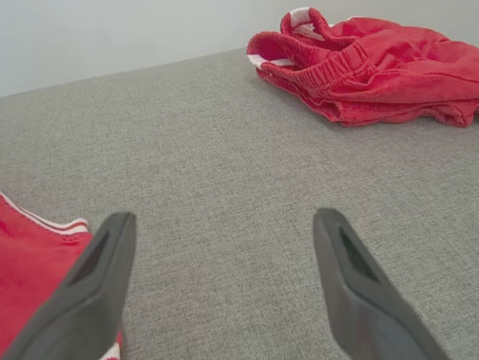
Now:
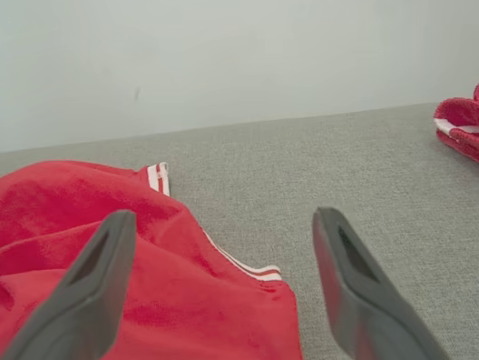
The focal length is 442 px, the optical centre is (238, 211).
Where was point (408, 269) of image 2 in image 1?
[218, 201]
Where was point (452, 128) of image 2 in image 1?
[263, 62]
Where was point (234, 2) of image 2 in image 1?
out of view
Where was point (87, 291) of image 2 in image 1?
on the gripper
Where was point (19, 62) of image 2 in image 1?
out of view
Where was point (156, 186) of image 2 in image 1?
out of view
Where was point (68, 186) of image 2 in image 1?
out of view
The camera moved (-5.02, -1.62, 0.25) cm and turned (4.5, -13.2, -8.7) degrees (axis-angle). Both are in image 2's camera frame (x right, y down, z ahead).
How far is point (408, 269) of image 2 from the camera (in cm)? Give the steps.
Match in image 1: (218, 201)
Lens distortion: small
Without the rotation = (218, 201) rotated by (-4.5, 13.2, 8.7) degrees = (320, 241)
Disparity in x = 320 - 408 = -88 px
Pixels from centre = 320 - 238 = 82 px
Depth = (focal length · move right - pixels from centre · move ahead) / disparity = (442 · (-5.02) - 82 · 0.25) / (-88) = (-2218.84 - 20.5) / (-88) = -2239.34 / (-88) = 25.4 cm
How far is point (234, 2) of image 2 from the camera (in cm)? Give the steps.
Match in image 1: out of view, so can't triangulate
Depth ≈ 55.5 cm
